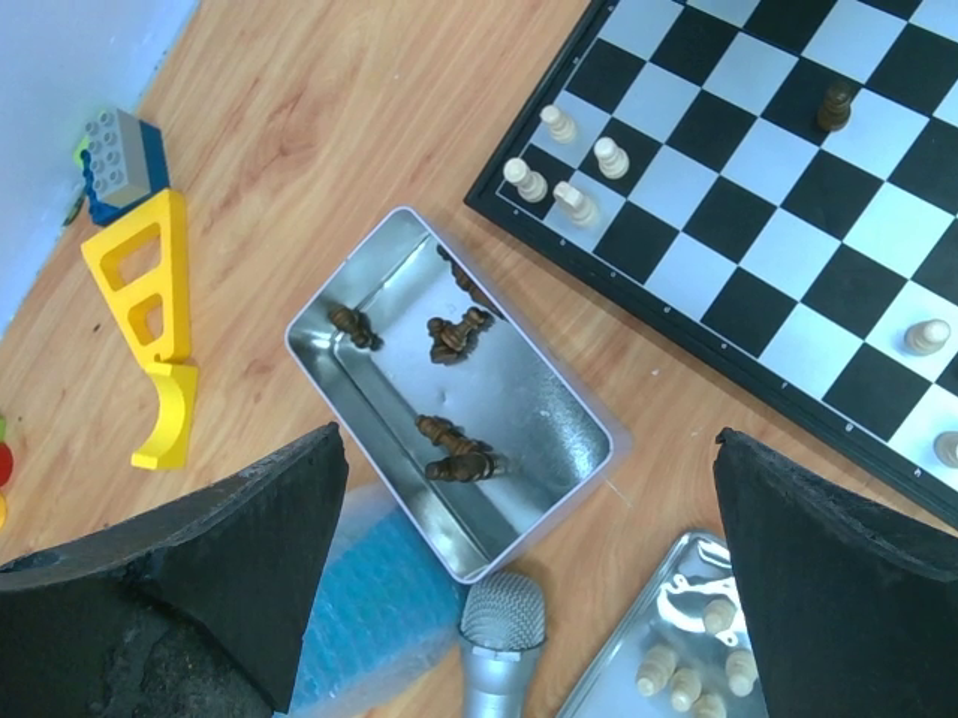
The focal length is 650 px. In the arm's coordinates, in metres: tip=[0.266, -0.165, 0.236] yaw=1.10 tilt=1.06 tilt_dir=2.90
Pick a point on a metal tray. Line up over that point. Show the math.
Metal tray: pixel (508, 395)
Where the gripper would land: (679, 445)
Error right in the image ≈ -0.101 m
Error up in the image ≈ 0.028 m
Image right, in the arm's axes = (cos(yaw), sin(yaw)) = (cos(1.10), sin(1.10)) = (0.454, 0.891)
Image up, in the arm's axes = (-sin(yaw), cos(yaw)) = (-0.891, 0.454)
Move = error right × image right + error up × image up = -0.101 × (0.454, 0.891) + 0.028 × (-0.891, 0.454) = (-0.071, -0.077) m
Goal = tip + move = (0.266, -0.165) + (-0.071, -0.077) = (0.195, -0.242) m
Length of the move = √((-0.071)² + (-0.077)²) = 0.105 m
Lined up before moving (within 0.02 m)? 0.105 ≥ 0.02, so no
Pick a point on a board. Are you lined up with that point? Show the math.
Board: pixel (786, 238)
Where the gripper would land: (679, 445)
Error right in the image ≈ 0.059 m
Error up in the image ≈ 0.105 m
Image right, in the arm's axes = (cos(yaw), sin(yaw)) = (cos(1.10), sin(1.10)) = (0.454, 0.891)
Image up, in the arm's axes = (-sin(yaw), cos(yaw)) = (-0.891, 0.454)
Move = error right × image right + error up × image up = 0.059 × (0.454, 0.891) + 0.105 × (-0.891, 0.454) = (-0.067, 0.100) m
Goal = tip + move = (0.266, -0.165) + (-0.067, 0.100) = (0.199, -0.065) m
Length of the move = √((-0.067)² + 0.100²) = 0.120 m
Lined up (within 0.02 m)? 0.120 ≥ 0.02, so no
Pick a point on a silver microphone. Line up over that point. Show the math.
Silver microphone: pixel (503, 614)
Where the gripper would land: (679, 445)
Error right in the image ≈ -0.086 m
Error up in the image ≈ -0.090 m
Image right, in the arm's axes = (cos(yaw), sin(yaw)) = (cos(1.10), sin(1.10)) = (0.454, 0.891)
Image up, in the arm's axes = (-sin(yaw), cos(yaw)) = (-0.891, 0.454)
Move = error right × image right + error up × image up = -0.086 × (0.454, 0.891) + (-0.090) × (-0.891, 0.454) = (0.041, -0.117) m
Goal = tip + move = (0.266, -0.165) + (0.041, -0.117) = (0.307, -0.282) m
Length of the move = √(0.041² + (-0.117)²) = 0.124 m
Lined up before moving (within 0.02 m)? 0.124 ≥ 0.02, so no
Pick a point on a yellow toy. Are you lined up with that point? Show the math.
Yellow toy: pixel (160, 455)
Where the gripper would land: (679, 445)
Error right in the image ≈ -0.357 m
Error up in the image ≈ -0.012 m
Image right, in the arm's axes = (cos(yaw), sin(yaw)) = (cos(1.10), sin(1.10)) = (0.454, 0.891)
Image up, in the arm's axes = (-sin(yaw), cos(yaw)) = (-0.891, 0.454)
Move = error right × image right + error up × image up = -0.357 × (0.454, 0.891) + (-0.012) × (-0.891, 0.454) = (-0.151, -0.324) m
Goal = tip + move = (0.266, -0.165) + (-0.151, -0.324) = (0.115, -0.489) m
Length of the move = √((-0.151)² + (-0.324)²) = 0.357 m
Lined up (within 0.02 m)? 0.357 ≥ 0.02, so no
